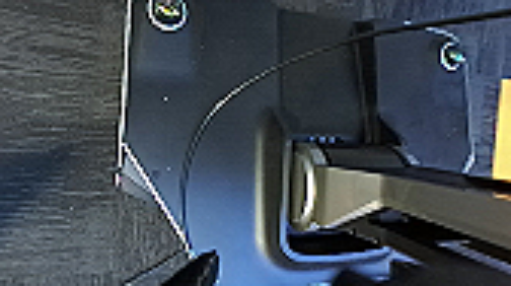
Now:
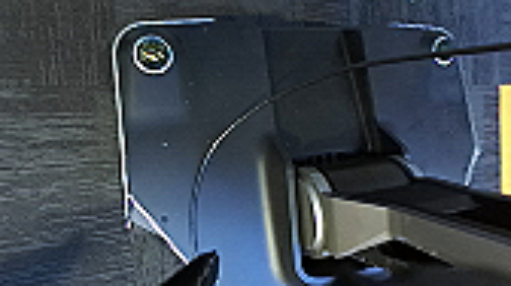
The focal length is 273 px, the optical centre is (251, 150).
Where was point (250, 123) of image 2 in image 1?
[254, 93]
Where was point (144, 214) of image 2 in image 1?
[136, 166]
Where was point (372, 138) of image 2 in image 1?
[372, 129]
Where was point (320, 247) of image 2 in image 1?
[308, 220]
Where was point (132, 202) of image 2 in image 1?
[126, 151]
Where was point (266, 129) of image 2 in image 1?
[269, 102]
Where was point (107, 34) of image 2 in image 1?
out of view
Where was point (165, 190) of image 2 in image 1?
[161, 145]
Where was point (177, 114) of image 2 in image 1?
[183, 72]
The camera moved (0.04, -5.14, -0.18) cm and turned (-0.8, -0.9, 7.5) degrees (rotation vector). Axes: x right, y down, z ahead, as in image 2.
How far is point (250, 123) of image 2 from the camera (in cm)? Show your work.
Same point in image 1: (254, 93)
Lens distortion: small
Corrected for the turn = (254, 93) rotated by (0.8, 0.9, -7.5) degrees = (251, 89)
Disparity in y = 89 − 123 = -34 px
Pixels from centre = 89 − 150 = -61 px
Depth = (focal length × move down − pixels from centre × move ahead) ÷ disparity = (273 × (-5.14) − (-61) × (-0.18)) ÷ (-34) = (-1403.22 − 10.98) ÷ (-34) = -1414.2 ÷ (-34) = 41.6 cm
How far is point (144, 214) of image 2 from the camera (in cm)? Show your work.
Same point in image 1: (136, 166)
Lens distortion: small
Corrected for the turn = (136, 166) rotated by (0.8, 0.9, -7.5) degrees = (144, 177)
Disparity in y = 177 − 214 = -37 px
Pixels from centre = 177 − 150 = 27 px
Depth = (focal length × move down − pixels from centre × move ahead) ÷ disparity = (273 × (-5.14) − 27 × (-0.18)) ÷ (-37) = (-1403.22 − (-4.86)) ÷ (-37) = -1398.36 ÷ (-37) = 37.8 cm
